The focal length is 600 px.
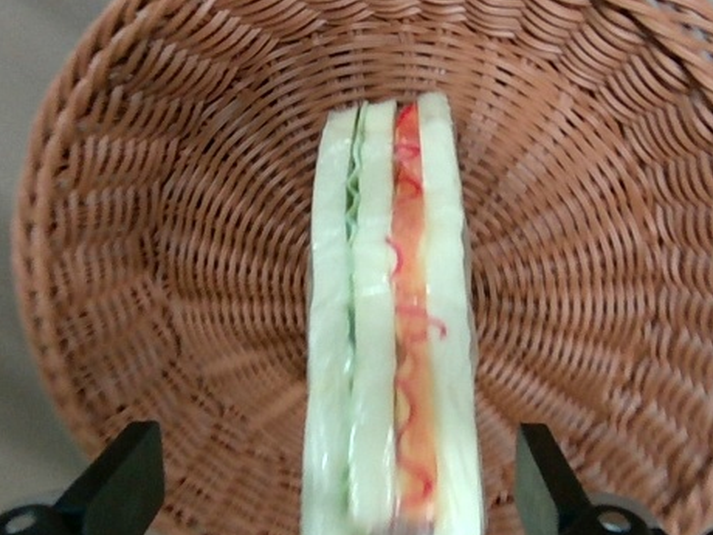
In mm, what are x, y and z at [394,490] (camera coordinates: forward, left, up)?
(163, -10, -60)

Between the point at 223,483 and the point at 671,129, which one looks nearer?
the point at 671,129

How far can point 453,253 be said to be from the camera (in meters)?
0.185

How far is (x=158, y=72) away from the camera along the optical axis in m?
0.218

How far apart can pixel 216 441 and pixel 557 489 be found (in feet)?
0.686

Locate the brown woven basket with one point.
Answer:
(633, 168)

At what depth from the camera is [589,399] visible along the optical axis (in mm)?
264

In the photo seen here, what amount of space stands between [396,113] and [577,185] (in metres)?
0.082

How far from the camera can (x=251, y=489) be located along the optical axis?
292 mm

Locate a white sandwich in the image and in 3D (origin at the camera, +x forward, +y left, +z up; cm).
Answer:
[392,341], at (17.8, -1.1, -2.2)

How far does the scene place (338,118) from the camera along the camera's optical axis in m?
0.218

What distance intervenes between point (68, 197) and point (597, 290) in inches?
8.43

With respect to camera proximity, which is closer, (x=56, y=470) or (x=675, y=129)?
(x=675, y=129)

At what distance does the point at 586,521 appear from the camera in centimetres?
10.5

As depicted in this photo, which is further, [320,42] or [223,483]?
[223,483]

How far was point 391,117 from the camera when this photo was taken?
210mm

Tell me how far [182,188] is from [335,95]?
79mm

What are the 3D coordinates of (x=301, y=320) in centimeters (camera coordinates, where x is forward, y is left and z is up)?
(27.2, 2.4, -2.3)

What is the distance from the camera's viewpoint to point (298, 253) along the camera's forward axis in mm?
262
